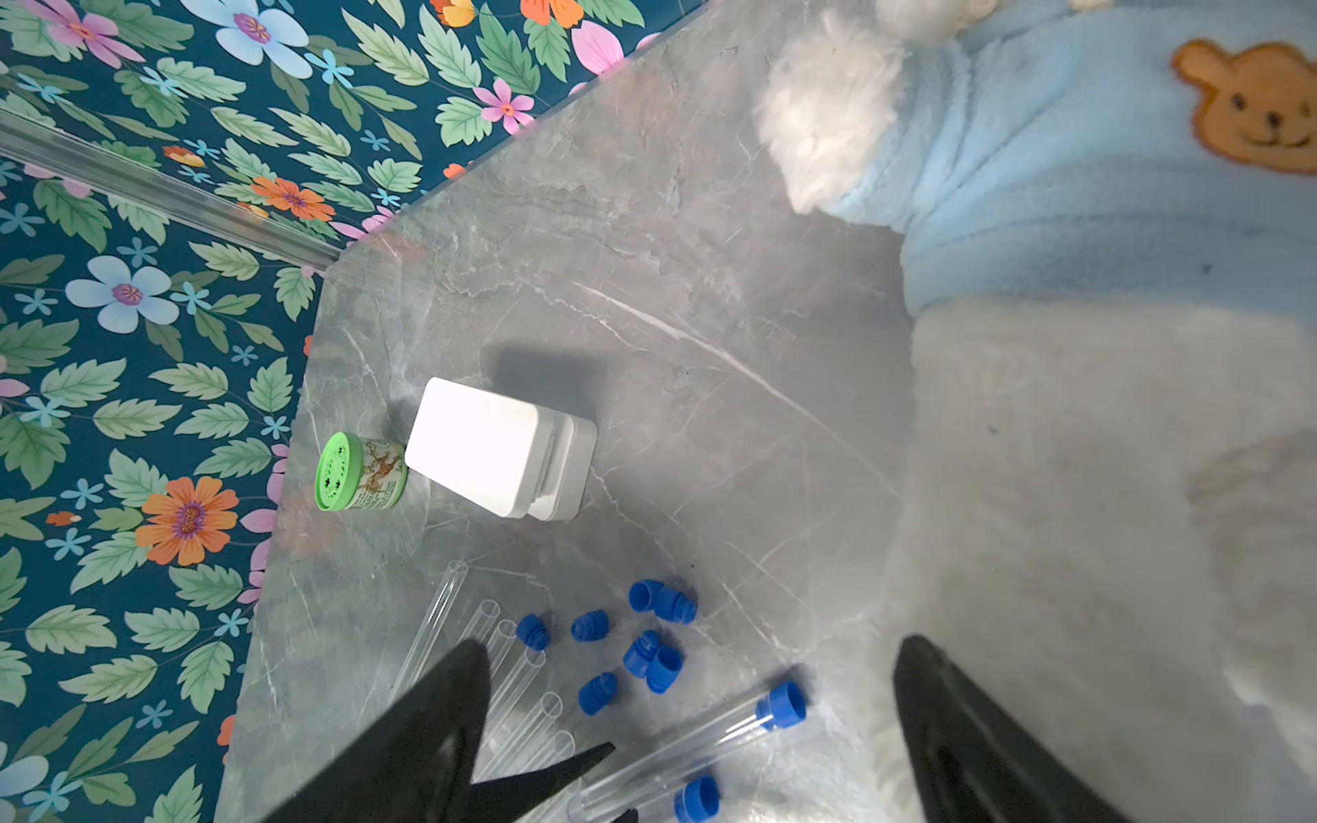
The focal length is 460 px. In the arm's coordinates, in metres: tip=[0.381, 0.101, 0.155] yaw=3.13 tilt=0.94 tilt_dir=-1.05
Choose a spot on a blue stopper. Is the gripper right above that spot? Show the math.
Blue stopper: at (597, 695)
Where the gripper would land: (862, 610)
Offset right in the image: about -0.147 m
Offset up in the image: about -0.051 m
Image right, in the arm's axes = (cos(yaw), sin(yaw)) = (cos(3.13), sin(3.13)) = (-1.000, 0.012)
Image up, in the arm's axes = (-sin(yaw), cos(yaw)) = (-0.012, -1.000)
Move = offset right * image right + offset up * image up = -0.147 * (-1.000, 0.012) + (-0.051) * (-0.012, -1.000) = (0.148, 0.049) m
Target = tip + move = (0.381, 0.101) + (0.148, 0.049) = (0.529, 0.150) m
Distance to move = sqrt(0.148^2 + 0.049^2) = 0.156 m
Lined up (within 0.02 m)? 0.156 >= 0.02, so no
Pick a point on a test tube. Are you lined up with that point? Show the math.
Test tube: at (734, 727)
Where the gripper would land: (862, 610)
Offset right in the image: about -0.066 m
Offset up in the image: about -0.055 m
Image right, in the arm's axes = (cos(yaw), sin(yaw)) = (cos(3.13), sin(3.13)) = (-1.000, 0.012)
Image up, in the arm's axes = (-sin(yaw), cos(yaw)) = (-0.012, -1.000)
Move = offset right * image right + offset up * image up = -0.066 * (-1.000, 0.012) + (-0.055) * (-0.012, -1.000) = (0.067, 0.054) m
Target = tip + move = (0.381, 0.101) + (0.067, 0.054) = (0.448, 0.155) m
Distance to move = sqrt(0.067^2 + 0.054^2) = 0.086 m
Lined up (within 0.02 m)? 0.086 >= 0.02, so no
